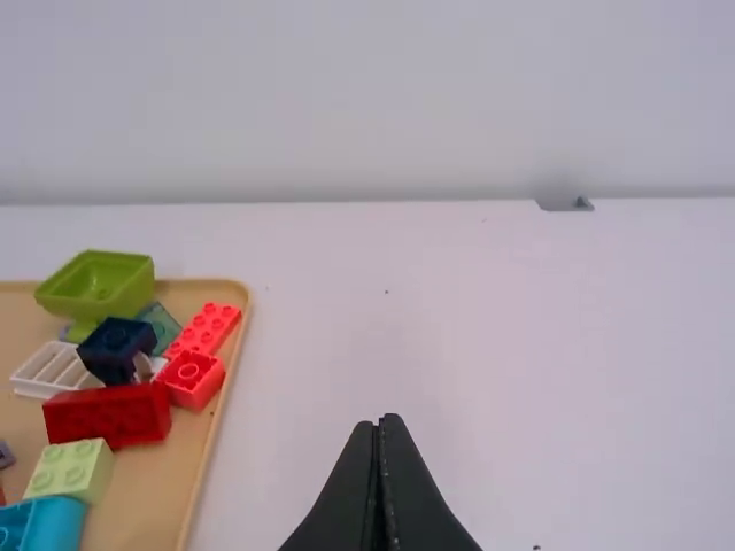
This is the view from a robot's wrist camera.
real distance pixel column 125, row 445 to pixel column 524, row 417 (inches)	10.1
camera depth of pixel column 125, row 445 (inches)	10.9
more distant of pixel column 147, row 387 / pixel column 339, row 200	pixel column 339, row 200
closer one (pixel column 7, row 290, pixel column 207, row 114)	pixel column 7, row 290
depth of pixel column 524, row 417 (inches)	11.8
